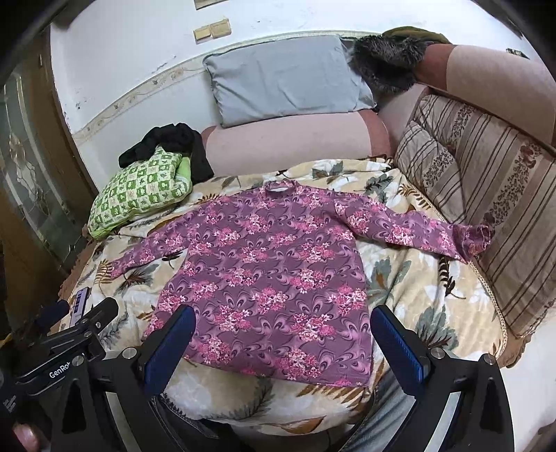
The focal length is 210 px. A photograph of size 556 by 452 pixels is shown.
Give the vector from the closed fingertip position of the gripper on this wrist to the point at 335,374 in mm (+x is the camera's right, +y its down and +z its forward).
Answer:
(86, 163, 158)

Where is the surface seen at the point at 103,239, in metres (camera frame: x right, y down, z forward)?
(-0.760, -0.031, 0.696)

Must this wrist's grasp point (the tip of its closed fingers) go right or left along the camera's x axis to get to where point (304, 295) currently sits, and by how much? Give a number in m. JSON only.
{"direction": "right", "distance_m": 0.047}

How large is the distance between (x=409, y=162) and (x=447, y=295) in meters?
0.482

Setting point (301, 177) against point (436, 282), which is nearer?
point (436, 282)

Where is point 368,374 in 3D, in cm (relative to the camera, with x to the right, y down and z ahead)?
(14.1, 20.3, 27.7)

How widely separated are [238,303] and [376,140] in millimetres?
732

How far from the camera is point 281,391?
288mm

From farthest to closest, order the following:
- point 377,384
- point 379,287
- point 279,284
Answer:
point 279,284 > point 379,287 > point 377,384

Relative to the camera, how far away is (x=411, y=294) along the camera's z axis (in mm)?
335

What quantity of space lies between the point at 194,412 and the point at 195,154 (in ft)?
2.736

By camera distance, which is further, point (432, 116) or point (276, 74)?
point (276, 74)

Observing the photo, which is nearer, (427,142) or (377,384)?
(377,384)

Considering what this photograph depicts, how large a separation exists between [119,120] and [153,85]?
298mm

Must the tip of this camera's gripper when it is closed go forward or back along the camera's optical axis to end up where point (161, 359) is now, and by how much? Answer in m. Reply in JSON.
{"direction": "back", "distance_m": 0.059}

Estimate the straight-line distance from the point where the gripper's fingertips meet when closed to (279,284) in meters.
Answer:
0.297

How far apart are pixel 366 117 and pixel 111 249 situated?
1.118 meters

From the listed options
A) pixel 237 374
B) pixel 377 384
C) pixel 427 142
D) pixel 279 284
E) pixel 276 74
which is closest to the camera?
pixel 377 384

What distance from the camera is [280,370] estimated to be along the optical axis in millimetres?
303

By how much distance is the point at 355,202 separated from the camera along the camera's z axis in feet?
1.649

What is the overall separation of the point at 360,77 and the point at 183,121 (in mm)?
856

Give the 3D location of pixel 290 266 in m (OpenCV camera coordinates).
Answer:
(0.023, 0.040, 0.449)

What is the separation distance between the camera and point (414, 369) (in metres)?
0.062

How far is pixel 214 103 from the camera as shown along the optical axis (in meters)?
0.811

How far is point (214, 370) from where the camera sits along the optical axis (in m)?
0.321

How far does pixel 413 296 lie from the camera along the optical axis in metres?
0.333

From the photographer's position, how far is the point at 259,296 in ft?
1.362
